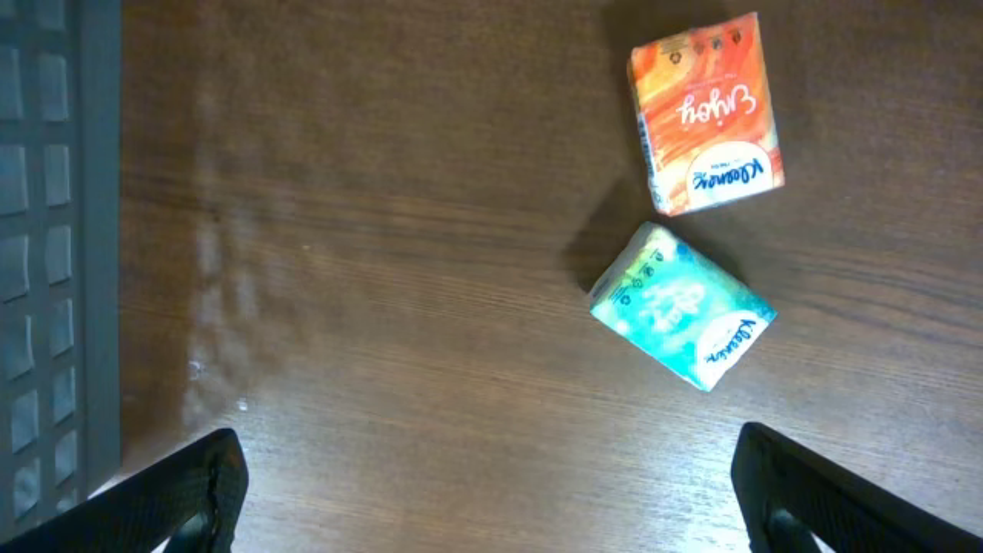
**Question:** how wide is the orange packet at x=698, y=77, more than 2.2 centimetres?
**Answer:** yep

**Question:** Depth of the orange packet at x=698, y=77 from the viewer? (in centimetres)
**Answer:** Its depth is about 21.1 centimetres.

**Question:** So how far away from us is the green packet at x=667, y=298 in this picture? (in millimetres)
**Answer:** 235 millimetres from the camera.

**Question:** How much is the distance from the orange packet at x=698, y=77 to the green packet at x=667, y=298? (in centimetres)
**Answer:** Looks like 9.8 centimetres.

